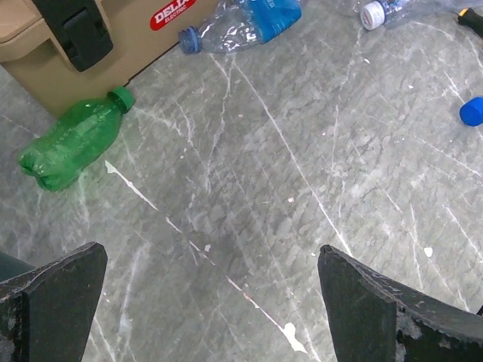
[request] Grasp planning: width of the green bottle near (73, 139)?
[reply] 62 mm.
[request] Of the crushed blue-labelled bottle near (240, 24) and the green bottle near (73, 139), which lies nearer to the camera?
[reply] The green bottle.
[request] What is the length of the green bottle near (73, 139) at its widest or tallest, whichever is longer?
[reply] 159 mm.
